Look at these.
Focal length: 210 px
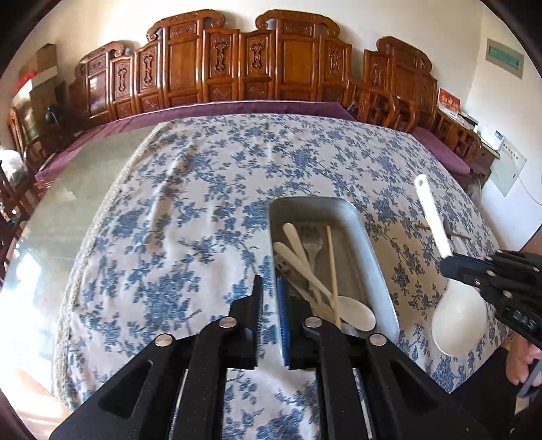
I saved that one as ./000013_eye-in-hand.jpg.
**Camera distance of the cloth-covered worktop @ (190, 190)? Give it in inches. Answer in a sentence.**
The cloth-covered worktop @ (190, 190) sits about 14 in away.

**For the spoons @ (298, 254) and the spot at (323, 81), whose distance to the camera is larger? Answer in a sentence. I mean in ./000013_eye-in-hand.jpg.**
The spot at (323, 81) is further.

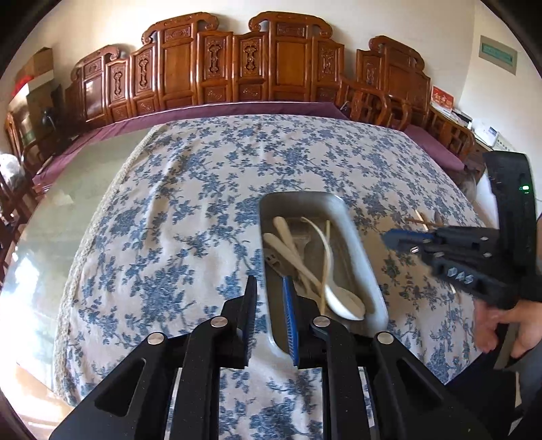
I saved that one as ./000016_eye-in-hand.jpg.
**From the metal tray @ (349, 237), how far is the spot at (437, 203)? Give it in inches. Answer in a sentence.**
That's roughly 14 in.

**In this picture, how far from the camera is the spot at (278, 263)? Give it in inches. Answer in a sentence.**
It's about 11 in away.

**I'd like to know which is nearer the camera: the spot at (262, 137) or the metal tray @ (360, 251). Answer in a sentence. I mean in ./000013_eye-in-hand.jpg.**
The metal tray @ (360, 251) is nearer.

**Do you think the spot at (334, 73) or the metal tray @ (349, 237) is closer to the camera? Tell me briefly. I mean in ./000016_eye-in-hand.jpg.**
Should be the metal tray @ (349, 237).

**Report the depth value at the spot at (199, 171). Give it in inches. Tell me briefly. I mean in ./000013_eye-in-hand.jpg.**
Around 16 in.

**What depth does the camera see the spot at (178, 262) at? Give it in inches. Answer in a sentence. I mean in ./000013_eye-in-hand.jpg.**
It's roughly 10 in from the lens.

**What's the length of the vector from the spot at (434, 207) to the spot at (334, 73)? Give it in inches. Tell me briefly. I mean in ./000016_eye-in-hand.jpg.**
Just about 46 in.

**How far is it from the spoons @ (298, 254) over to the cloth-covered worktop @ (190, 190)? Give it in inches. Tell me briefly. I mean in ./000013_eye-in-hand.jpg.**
9 in or so.

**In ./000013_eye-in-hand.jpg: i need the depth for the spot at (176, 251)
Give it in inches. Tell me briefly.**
11 in.

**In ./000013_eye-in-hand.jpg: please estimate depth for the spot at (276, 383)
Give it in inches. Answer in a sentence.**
The depth is 7 in.

